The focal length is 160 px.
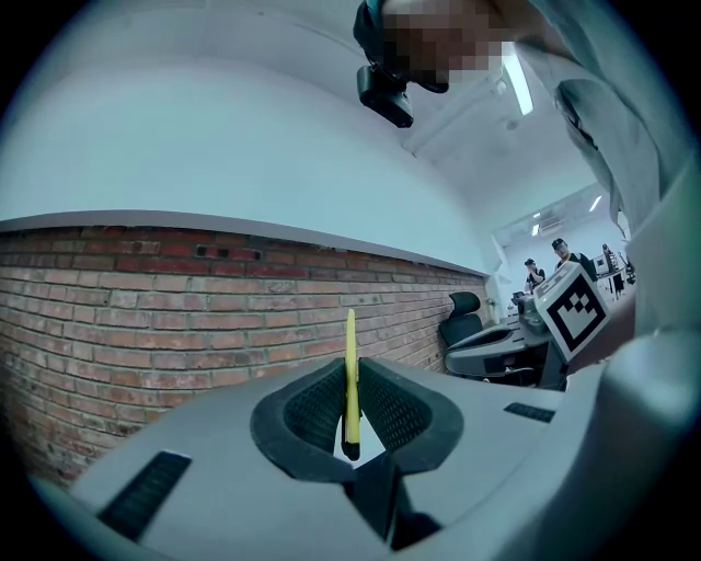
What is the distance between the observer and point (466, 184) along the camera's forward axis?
2.798 meters

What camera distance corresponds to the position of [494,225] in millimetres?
2404

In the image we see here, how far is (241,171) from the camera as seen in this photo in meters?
0.460

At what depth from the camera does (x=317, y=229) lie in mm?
589

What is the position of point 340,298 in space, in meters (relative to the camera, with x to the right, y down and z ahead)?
(-0.059, 0.088, 0.735)

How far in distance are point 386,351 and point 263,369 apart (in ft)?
1.864

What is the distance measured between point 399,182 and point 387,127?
1.217 metres

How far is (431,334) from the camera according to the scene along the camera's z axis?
3.447 ft

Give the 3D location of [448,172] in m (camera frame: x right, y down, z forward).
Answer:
(1.815, -2.034, 2.576)

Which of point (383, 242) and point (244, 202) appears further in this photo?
point (383, 242)

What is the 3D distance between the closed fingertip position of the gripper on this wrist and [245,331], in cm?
54.3

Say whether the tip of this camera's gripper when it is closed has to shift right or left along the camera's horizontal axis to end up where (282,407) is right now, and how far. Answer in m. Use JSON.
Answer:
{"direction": "left", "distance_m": 0.036}

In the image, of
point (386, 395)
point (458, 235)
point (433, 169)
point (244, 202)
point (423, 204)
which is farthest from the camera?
point (433, 169)

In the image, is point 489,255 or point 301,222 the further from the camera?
point 489,255

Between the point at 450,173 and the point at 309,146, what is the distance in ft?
10.290

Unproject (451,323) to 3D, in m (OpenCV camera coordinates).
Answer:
(0.751, 0.342, 1.129)

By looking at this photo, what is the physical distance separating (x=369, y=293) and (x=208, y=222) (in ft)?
2.436

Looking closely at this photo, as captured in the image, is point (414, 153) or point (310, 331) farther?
point (414, 153)

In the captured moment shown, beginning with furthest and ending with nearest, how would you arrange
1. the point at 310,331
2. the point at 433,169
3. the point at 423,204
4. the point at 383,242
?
the point at 433,169 → the point at 423,204 → the point at 383,242 → the point at 310,331

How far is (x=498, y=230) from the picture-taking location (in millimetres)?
2401

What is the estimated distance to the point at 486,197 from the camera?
8.333 ft

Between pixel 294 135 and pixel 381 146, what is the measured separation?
3.010 feet

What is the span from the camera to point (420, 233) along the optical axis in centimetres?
104.6

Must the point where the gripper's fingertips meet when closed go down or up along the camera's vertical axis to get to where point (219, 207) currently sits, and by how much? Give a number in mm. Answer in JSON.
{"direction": "up", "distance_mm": 273}

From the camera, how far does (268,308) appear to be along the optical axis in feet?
1.811

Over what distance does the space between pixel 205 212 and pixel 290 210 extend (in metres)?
0.279

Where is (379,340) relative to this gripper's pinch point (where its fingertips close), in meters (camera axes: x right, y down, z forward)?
(0.122, 0.252, 0.677)
